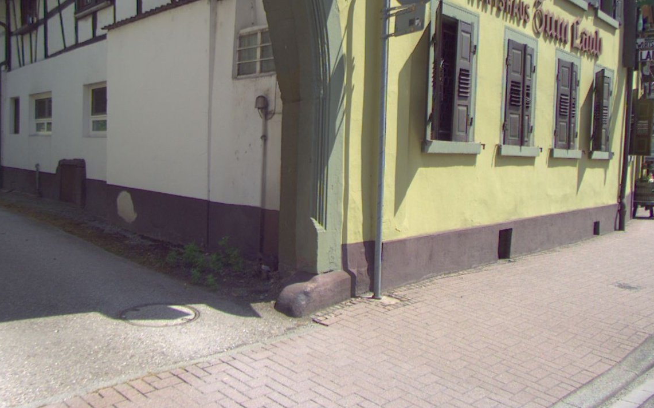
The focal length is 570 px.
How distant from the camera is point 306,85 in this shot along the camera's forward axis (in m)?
5.19

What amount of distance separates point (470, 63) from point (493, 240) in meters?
2.26

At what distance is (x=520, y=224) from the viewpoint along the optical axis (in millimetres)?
8547

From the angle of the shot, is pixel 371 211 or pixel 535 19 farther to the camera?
pixel 535 19

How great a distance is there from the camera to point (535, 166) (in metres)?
8.97

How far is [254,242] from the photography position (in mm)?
6529

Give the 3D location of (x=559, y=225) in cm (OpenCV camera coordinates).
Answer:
(370, 30, 998)

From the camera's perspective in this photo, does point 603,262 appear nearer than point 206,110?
No

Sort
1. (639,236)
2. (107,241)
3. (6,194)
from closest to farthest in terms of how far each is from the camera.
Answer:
(107,241), (639,236), (6,194)

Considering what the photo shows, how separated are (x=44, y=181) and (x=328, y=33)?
374 inches

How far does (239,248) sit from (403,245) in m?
1.89

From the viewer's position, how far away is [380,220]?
5630 millimetres

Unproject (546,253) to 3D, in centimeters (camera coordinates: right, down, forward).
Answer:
(312, 67, 892)

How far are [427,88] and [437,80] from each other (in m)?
0.24

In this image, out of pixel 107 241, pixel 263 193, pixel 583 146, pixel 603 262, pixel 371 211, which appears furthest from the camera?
pixel 583 146

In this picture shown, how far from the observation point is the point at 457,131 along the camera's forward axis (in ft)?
23.0

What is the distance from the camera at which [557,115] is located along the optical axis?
954 centimetres

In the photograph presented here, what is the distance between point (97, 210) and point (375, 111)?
6.38 m

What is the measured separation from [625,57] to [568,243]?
14.9 ft

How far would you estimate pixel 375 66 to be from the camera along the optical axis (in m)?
5.76

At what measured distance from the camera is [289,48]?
5.27 meters

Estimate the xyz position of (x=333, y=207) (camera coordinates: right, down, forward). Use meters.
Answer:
(0.05, 0.03, 5.33)

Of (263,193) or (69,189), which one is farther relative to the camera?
(69,189)
